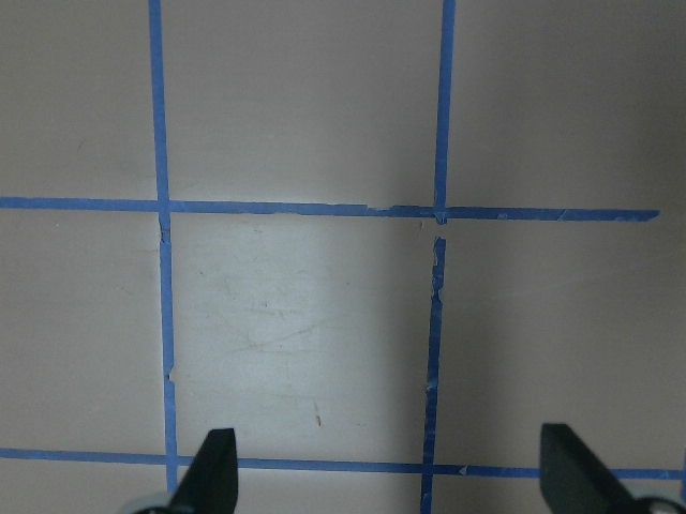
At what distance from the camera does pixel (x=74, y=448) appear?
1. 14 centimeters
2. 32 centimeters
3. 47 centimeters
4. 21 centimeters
3.
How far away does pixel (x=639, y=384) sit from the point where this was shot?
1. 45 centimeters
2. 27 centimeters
1.
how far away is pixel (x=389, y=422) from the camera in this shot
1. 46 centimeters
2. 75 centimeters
1.
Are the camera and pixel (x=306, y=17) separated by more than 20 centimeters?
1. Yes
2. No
1.
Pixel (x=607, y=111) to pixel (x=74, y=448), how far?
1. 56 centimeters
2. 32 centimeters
1.
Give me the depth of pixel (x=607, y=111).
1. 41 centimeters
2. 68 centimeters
1.
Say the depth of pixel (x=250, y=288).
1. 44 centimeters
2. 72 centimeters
1.
